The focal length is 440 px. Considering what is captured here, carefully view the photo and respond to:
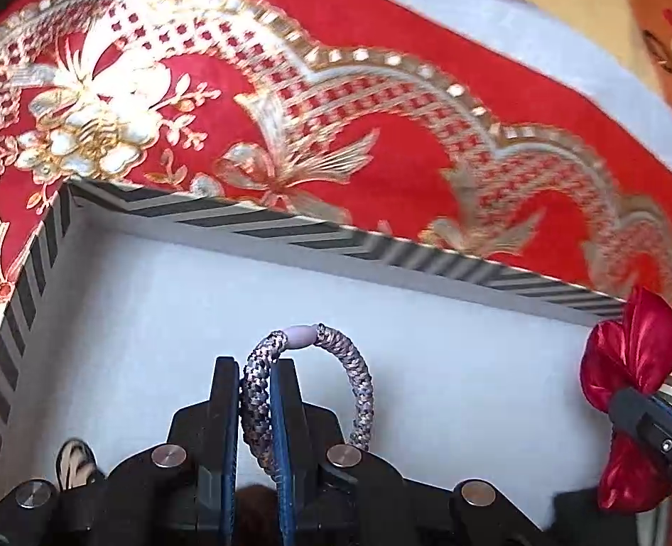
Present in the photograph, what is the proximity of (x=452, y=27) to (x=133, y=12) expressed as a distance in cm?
18.7

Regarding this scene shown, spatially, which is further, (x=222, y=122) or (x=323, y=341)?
(x=222, y=122)

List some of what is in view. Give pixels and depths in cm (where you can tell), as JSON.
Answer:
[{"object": "braided grey-purple hair tie", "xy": [314, 373]}, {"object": "leopard-print bow", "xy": [76, 462], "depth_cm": 12.5}, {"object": "red satin bow", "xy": [633, 366]}, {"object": "red tablecloth", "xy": [186, 40], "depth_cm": 19.6}]

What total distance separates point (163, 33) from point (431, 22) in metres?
0.16

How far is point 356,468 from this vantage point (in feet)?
0.26

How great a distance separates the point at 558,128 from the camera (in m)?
0.24

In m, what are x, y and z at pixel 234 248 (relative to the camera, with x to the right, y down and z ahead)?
(-0.040, -0.010, 0.171)

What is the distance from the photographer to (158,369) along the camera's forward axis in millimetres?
151

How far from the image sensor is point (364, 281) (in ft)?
0.63

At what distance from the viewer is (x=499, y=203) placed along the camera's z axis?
0.743ft

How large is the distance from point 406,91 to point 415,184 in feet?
0.17

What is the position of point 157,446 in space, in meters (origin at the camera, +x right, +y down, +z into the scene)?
(-0.035, 0.035, 0.078)

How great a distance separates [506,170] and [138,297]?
198 millimetres

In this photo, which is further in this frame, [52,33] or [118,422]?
[52,33]

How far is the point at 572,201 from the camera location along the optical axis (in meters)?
0.24

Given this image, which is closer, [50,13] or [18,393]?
[18,393]

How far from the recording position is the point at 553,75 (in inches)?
9.56

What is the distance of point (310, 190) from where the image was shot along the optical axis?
0.21 meters
